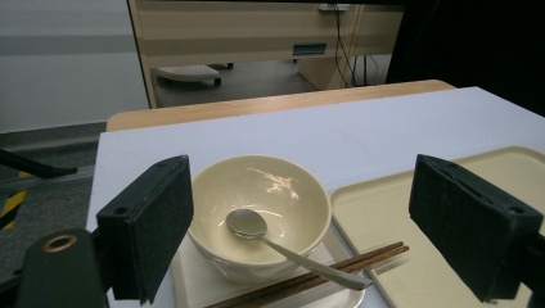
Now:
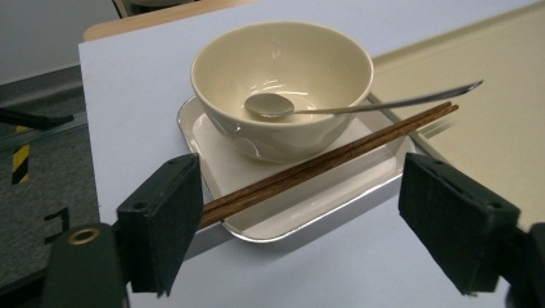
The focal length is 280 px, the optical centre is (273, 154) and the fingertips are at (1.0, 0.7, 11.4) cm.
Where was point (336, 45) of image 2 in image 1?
[306, 183]
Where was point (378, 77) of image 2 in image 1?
[347, 204]
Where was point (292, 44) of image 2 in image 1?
[273, 174]
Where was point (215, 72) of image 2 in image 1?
[206, 190]
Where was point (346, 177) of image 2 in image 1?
[302, 304]
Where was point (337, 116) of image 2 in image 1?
[289, 260]
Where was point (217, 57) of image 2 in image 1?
[209, 180]
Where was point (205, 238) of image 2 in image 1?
out of view
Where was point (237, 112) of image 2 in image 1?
[218, 226]
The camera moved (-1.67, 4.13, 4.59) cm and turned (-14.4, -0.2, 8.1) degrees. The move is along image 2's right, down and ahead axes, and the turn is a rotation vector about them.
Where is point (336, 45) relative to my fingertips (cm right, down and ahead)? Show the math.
Same point in image 1: (306, 183)
Lens distortion: small
Corrected for the turn = (306, 183) rotated by (14.4, 0.2, -8.1) degrees = (306, 107)
Shift in y = 107 − 45 = 62 px
Pixels from centre = 107 − 154 = -47 px
Depth = (focal length × move down − pixels from centre × move ahead) / shift = (280 × 4.13 − (-47) × 4.59) / 62 = (1156.4 − (-215.73)) / 62 = 1372.13 / 62 = 22.1 cm
Right of the camera = (x − centre x) × depth / focal length = (336 − 273) × 22.1 / 280 = 5.0 cm
Down from the camera = (y − centre y) × depth / focal length = (45 − 154) × 22.1 / 280 = -8.6 cm
Offset = (right, down, depth) − fingertips = (5.0, -8.6, 22.1) − (1.0, 0.7, 11.4) = (4.0, -9.3, 10.7) cm
Between the fingers? no
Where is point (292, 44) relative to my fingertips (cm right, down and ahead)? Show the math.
Same point in image 1: (273, 174)
Lens distortion: small
Corrected for the turn = (273, 174) rotated by (14.4, 0.2, -8.1) degrees = (272, 103)
Shift in y = 103 − 44 = 59 px
Pixels from centre = 103 − 154 = -51 px
Depth = (focal length × move down − pixels from centre × move ahead) / shift = (280 × 4.13 − (-51) × 4.59) / 59 = (1156.4 − (-234.09)) / 59 = 1390.49 / 59 = 23.6 cm
Right of the camera = (x − centre x) × depth / focal length = (292 − 273) × 23.6 / 280 = 1.6 cm
Down from the camera = (y − centre y) × depth / focal length = (44 − 154) × 23.6 / 280 = -9.3 cm
Offset = (right, down, depth) − fingertips = (1.6, -9.3, 23.6) − (1.0, 0.7, 11.4) = (0.6, -10.0, 12.2) cm
Between the fingers? no
